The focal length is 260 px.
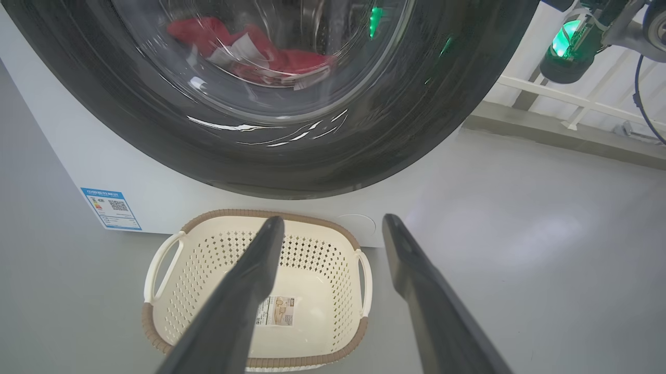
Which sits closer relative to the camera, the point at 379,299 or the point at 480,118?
the point at 379,299

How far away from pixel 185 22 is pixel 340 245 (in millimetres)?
411

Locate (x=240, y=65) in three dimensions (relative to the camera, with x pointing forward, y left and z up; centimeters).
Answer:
(38.3, 13.7, 17.8)

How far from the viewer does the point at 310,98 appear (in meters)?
0.36

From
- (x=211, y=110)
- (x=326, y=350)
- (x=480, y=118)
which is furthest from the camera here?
(x=480, y=118)

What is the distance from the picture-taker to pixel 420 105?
28.8cm

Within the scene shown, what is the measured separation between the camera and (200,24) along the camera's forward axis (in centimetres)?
33.4

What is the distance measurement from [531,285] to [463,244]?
0.609 ft

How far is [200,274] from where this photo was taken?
1.472 ft

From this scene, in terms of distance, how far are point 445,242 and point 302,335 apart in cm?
42.9

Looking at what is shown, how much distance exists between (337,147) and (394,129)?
0.242 ft

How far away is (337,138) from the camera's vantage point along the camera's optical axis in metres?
0.33

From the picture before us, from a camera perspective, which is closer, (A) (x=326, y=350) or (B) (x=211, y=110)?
(B) (x=211, y=110)

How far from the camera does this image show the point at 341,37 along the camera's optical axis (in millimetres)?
339

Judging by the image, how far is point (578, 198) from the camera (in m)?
0.94

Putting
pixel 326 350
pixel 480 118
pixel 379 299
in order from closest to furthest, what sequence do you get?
1. pixel 326 350
2. pixel 379 299
3. pixel 480 118

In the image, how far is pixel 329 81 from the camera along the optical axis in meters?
0.36

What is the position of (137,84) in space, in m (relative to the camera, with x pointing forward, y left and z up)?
(0.286, 0.224, 0.114)

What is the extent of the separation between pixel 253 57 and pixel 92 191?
1.178ft

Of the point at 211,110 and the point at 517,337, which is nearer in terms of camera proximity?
the point at 211,110

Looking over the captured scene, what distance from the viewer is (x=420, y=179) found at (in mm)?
441

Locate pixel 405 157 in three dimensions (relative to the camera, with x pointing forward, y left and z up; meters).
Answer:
(0.323, -0.095, 0.032)

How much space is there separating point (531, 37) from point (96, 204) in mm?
1683
